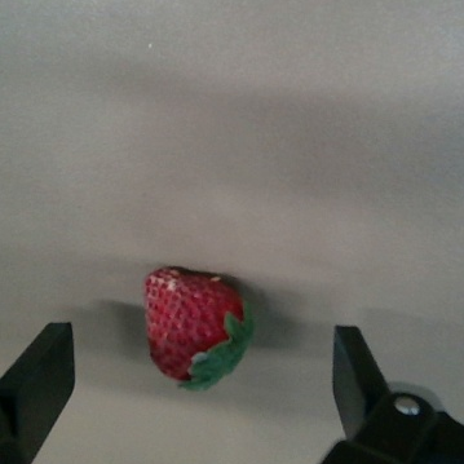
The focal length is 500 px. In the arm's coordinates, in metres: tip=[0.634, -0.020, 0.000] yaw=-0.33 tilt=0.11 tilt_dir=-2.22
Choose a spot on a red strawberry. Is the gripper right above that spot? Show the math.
Red strawberry: pixel (199, 319)
Going straight down, the gripper lands at: (208, 341)
Offset right in the image: about -0.001 m
Offset up in the image: about 0.015 m
Image right, in the arm's axes = (cos(yaw), sin(yaw)) = (cos(-0.33), sin(-0.33)) = (0.946, -0.324)
Image up, in the arm's axes = (-sin(yaw), cos(yaw)) = (0.324, 0.946)
Move = offset right * image right + offset up * image up = -0.001 * (0.946, -0.324) + 0.015 * (0.324, 0.946) = (0.004, 0.015) m
Target = tip + move = (0.634, -0.020) + (0.004, 0.015) = (0.638, -0.005) m
Length of the move = sqrt(0.004^2 + 0.015^2) = 0.016 m
Lined up (within 0.02 m)? 0.016 < 0.02, so yes
